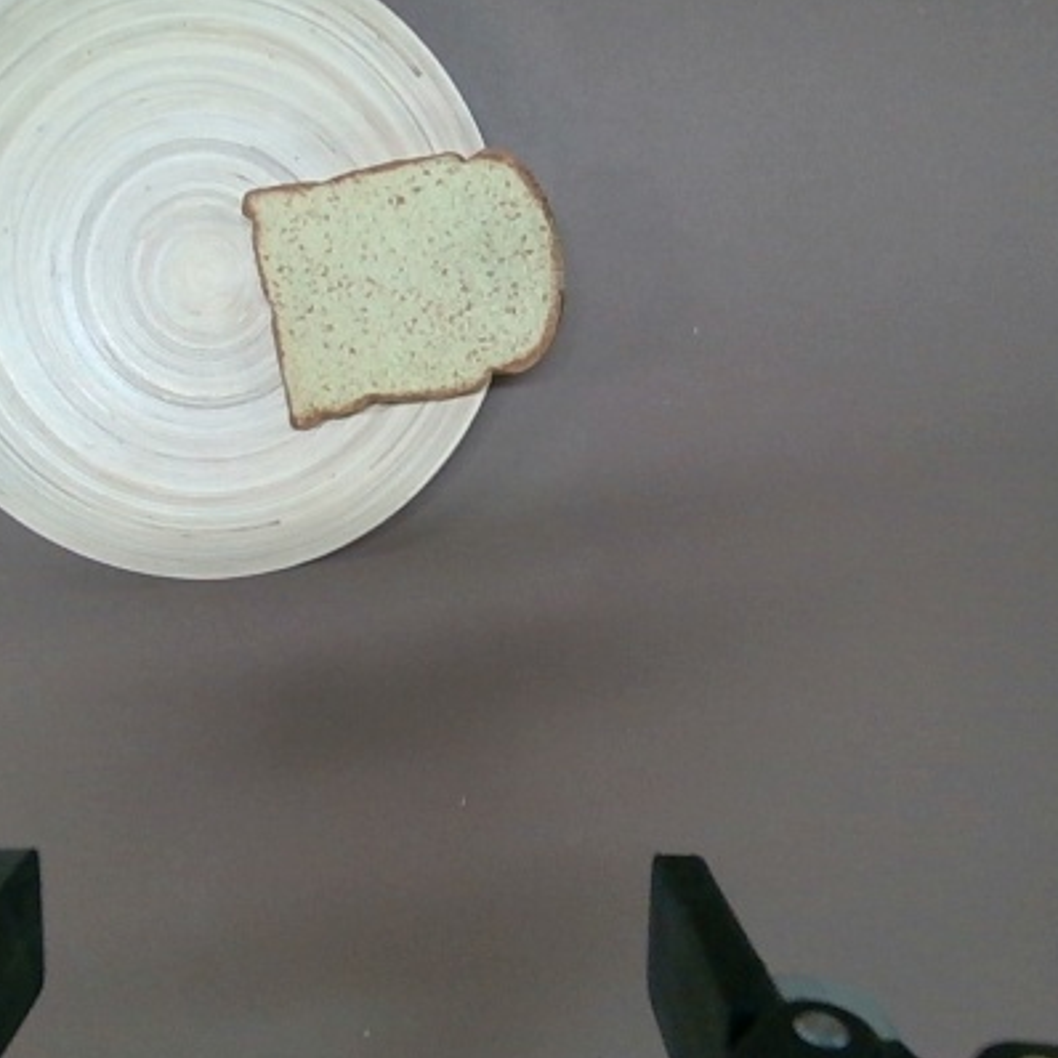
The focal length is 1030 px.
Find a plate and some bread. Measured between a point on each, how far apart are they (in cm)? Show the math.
Plate: at (73, 299), depth ~ 52.3 cm
Bread: at (416, 272), depth ~ 48.5 cm
Offset across the image ~ 17.5 cm
Depth offset = 52.3 - 48.5 = 3.8 cm
Distance = sqrt(offset across the image**2 + depth offset**2) = sqrt(17.5**2 + 3.8**2) = 17.9 cm
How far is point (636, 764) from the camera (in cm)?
56.8
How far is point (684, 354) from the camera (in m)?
0.537
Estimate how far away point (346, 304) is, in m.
0.497
